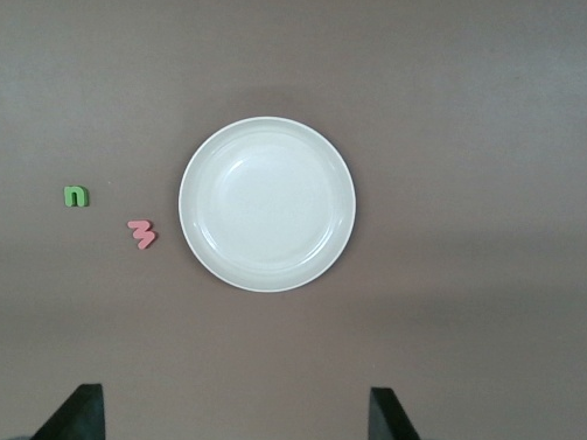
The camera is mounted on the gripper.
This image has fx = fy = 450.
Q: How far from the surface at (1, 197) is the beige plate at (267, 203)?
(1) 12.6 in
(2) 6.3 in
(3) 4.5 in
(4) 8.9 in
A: 1
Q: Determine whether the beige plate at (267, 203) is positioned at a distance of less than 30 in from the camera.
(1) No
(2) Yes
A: 2
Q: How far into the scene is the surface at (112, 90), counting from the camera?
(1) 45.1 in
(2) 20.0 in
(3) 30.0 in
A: 2
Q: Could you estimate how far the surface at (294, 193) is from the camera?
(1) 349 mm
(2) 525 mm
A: 2
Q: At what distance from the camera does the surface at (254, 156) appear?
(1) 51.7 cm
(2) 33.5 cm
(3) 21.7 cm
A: 1
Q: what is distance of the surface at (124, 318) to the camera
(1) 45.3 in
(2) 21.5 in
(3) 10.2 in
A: 2
